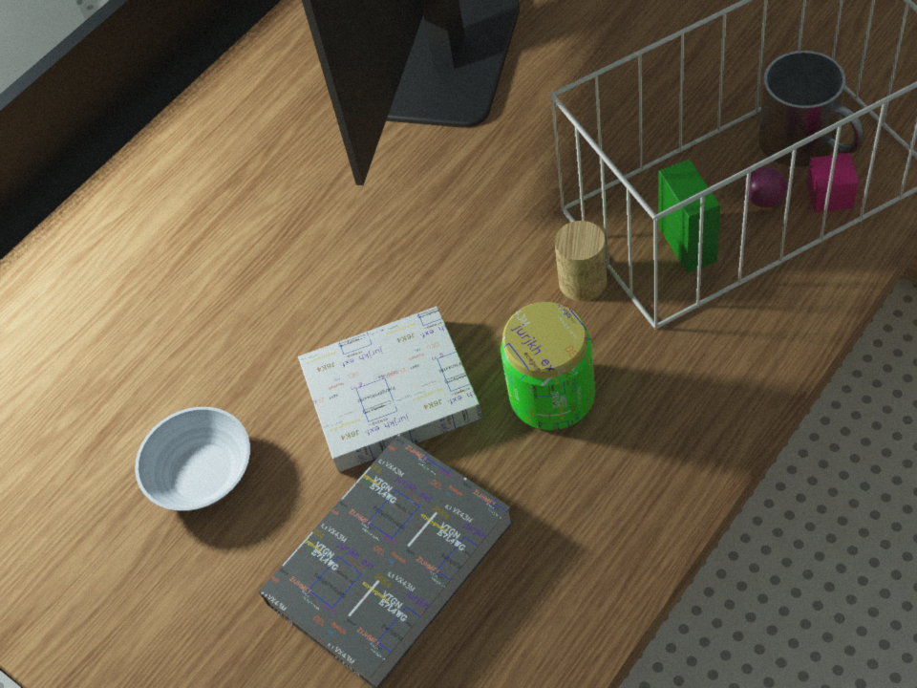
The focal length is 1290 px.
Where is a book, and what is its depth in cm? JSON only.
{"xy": [387, 559], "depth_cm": 116.1}
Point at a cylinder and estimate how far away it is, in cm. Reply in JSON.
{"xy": [581, 260], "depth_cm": 127.1}
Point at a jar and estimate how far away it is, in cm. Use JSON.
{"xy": [548, 365], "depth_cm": 116.3}
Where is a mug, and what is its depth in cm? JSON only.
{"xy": [799, 121], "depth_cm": 133.3}
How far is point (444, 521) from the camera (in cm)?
117.4
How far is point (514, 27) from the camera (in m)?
1.558
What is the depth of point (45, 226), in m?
1.481
